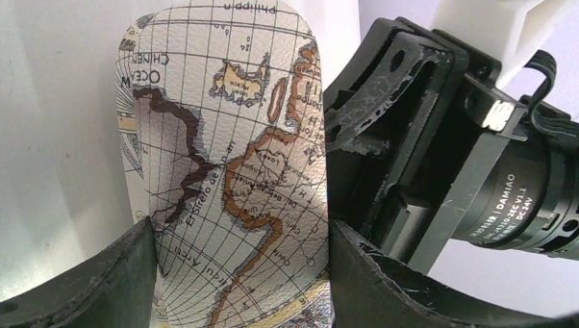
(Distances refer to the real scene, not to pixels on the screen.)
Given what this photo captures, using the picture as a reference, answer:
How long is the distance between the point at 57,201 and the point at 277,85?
88mm

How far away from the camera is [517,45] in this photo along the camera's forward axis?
0.139 m

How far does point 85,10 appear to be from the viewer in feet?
0.502

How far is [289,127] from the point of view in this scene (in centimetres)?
12.4

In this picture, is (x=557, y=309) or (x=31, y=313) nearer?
(x=31, y=313)

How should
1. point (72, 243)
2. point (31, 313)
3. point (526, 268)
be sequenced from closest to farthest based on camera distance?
point (31, 313)
point (72, 243)
point (526, 268)

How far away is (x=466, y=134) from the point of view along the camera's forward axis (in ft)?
0.455

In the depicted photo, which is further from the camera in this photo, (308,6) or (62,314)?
(308,6)

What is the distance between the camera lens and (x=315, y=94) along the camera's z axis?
12.6 cm

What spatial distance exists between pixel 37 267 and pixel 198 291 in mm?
55

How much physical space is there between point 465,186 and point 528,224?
0.042 metres

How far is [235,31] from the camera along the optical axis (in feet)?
0.392

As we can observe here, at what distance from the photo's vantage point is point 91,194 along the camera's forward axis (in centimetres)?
15.4

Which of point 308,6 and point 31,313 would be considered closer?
point 31,313

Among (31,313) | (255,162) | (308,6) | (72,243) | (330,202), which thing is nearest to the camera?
(31,313)

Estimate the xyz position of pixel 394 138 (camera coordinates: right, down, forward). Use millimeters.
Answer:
(36, -9, 150)

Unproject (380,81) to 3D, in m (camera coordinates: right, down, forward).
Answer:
(0.031, -0.028, 0.147)

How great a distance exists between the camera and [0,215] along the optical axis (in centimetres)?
11.9

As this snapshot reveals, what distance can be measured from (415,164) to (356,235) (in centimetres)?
3.8

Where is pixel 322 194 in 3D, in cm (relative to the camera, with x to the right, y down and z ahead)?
(1.0, 1.0, 13.3)

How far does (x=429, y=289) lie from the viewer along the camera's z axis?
88mm

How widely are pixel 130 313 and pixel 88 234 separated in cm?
6.0

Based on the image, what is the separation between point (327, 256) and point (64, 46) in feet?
0.389
